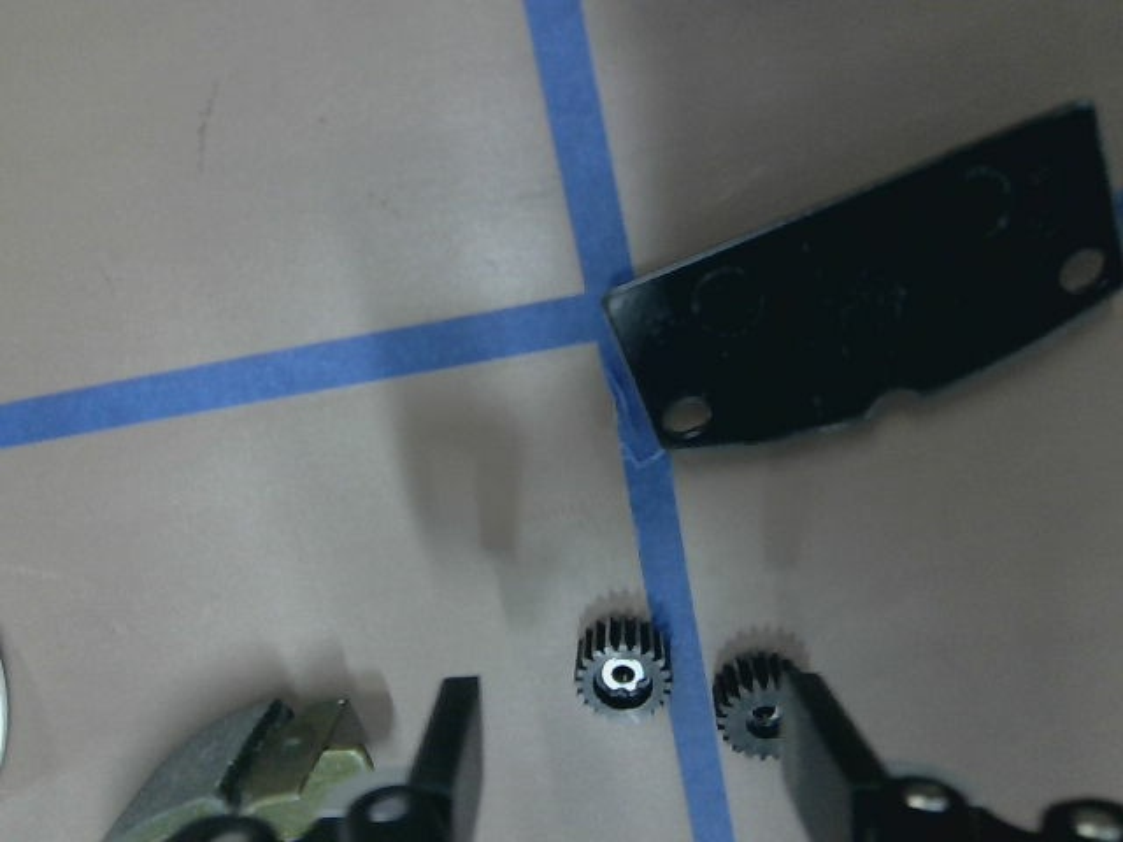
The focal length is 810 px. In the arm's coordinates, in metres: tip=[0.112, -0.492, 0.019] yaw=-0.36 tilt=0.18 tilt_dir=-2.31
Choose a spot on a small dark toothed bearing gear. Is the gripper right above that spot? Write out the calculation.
Small dark toothed bearing gear: at (622, 674)
Going straight down, the gripper lands at: (629, 659)
Error right in the image ≈ -0.002 m
Error up in the image ≈ -0.006 m
Image right, in the arm's axes = (cos(yaw), sin(yaw)) = (cos(-0.36), sin(-0.36)) = (0.936, -0.352)
Image up, in the arm's axes = (-sin(yaw), cos(yaw)) = (0.352, 0.936)
Move = error right × image right + error up × image up = -0.002 × (0.936, -0.352) + (-0.006) × (0.352, 0.936) = (-0.004, -0.005) m
New position = tip + move = (0.112, -0.492) + (-0.004, -0.005) = (0.108, -0.497) m
Length of the move = √((-0.004)² + (-0.005)²) = 0.006 m
Lined up (within 0.02 m)? 0.006 < 0.02, so yes
